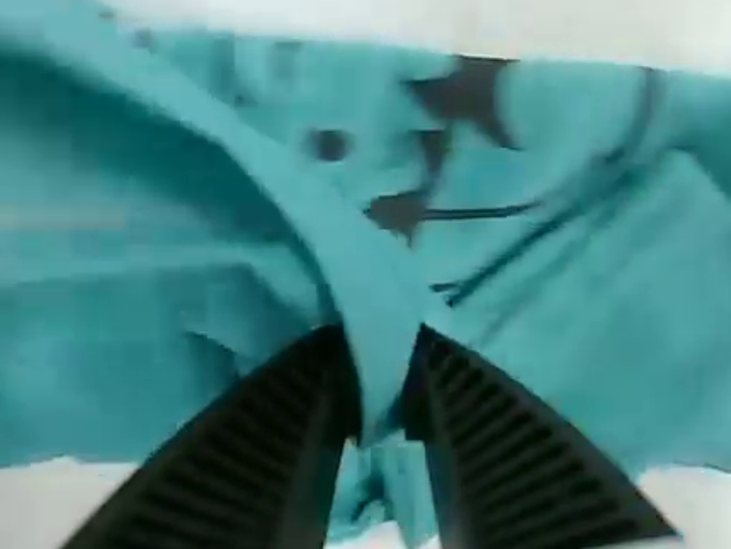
Prompt: From where the camera is, is the point at column 497, row 498 the more distant one compared to the point at column 572, row 131?
Response: nope

Prompt: Estimate the camera's range to the point at column 492, row 92. Use cm.
Response: 17.7

Prompt: What is the direct line distance between the point at column 152, row 4 and the point at column 276, row 458 (cm)?
Response: 12.6

Prompt: Roughly how much farther back than the point at column 276, row 458 is the point at column 446, row 73 (cm)?
Response: 7.8

Prompt: please estimate depth for the point at column 152, row 4
Use cm.
Response: 18.2

